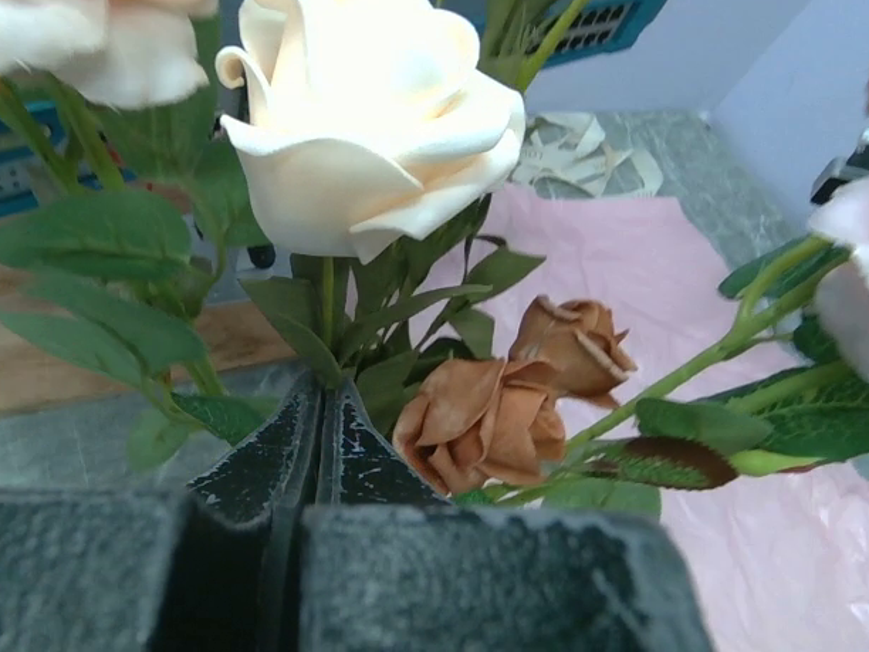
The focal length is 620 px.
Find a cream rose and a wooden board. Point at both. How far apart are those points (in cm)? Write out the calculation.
Cream rose: pixel (379, 139), depth ≈ 8.5 cm
Wooden board: pixel (31, 382), depth ≈ 45.1 cm
Offset in the image plane ≈ 25.4 cm
Depth offset = 45.1 − 8.5 = 36.6 cm
Straight-line distance = √(offset in the image plane² + depth offset²) = √(25.4² + 36.6²) = 44.6 cm
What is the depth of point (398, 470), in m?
0.09
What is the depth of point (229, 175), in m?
0.14
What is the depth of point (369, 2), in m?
0.09
